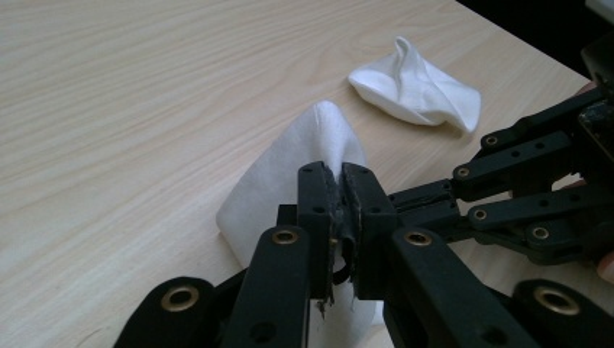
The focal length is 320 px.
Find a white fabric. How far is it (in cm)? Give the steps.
Pixel: (400, 83)
Edges: (375, 62), (471, 131)
Size in the image = √((471 - 375)² + (131 - 62)²) = 118 px
Actual size ≈ 9.5 cm
Depth = focal length · actual size / size in the image = 320 · 9.5 / 118 = 25.8 cm
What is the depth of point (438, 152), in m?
0.233
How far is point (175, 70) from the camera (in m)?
0.224
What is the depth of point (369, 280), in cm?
7.9
